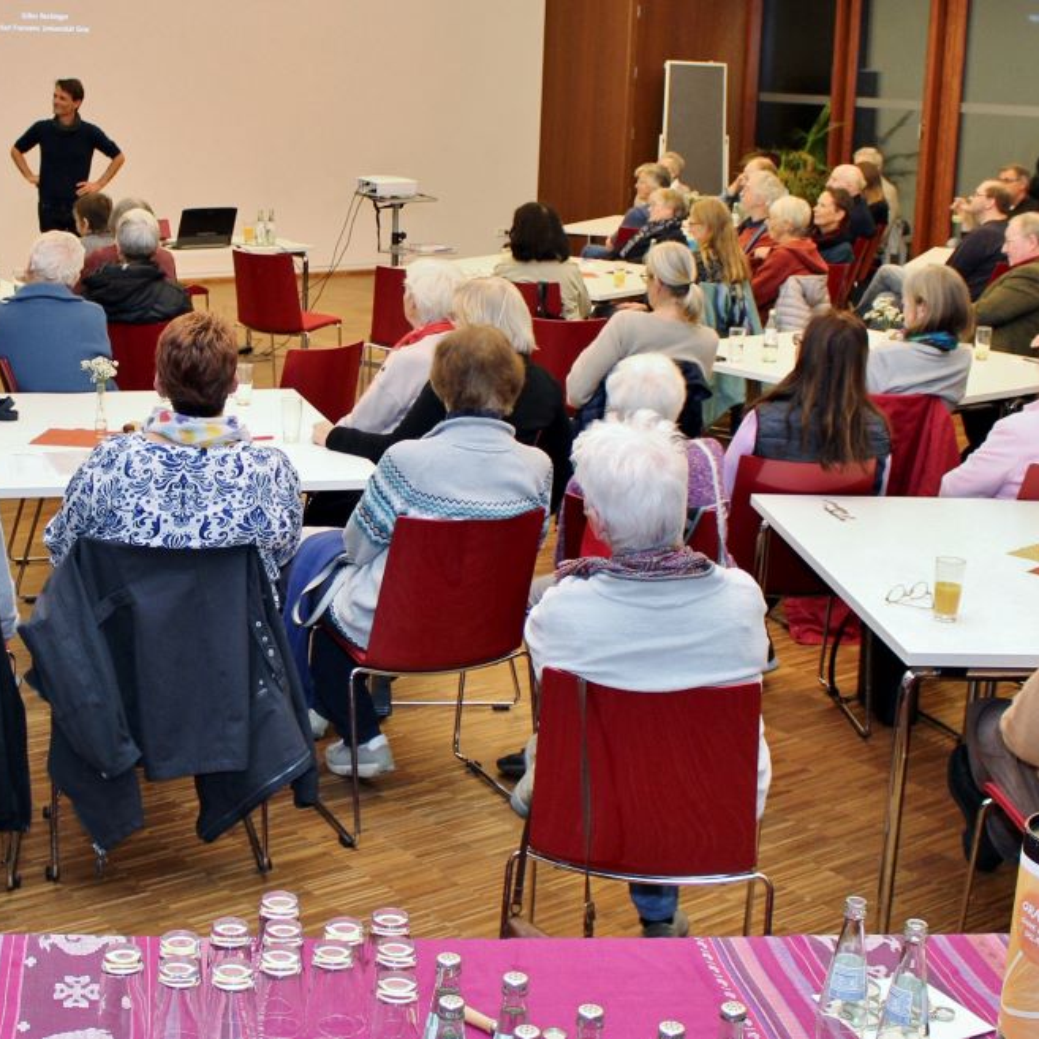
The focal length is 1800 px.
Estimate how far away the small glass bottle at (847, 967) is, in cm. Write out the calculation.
Opposite edges: (864, 898), (835, 1038)
Real size ≈ 16.7 cm
Size in pixels = √((864 - 835)² + (1038 - 898)²) = 143 px
Depth = focal length · real size / size in pixels = 1800 · 16.7 / 143 = 210.2 cm
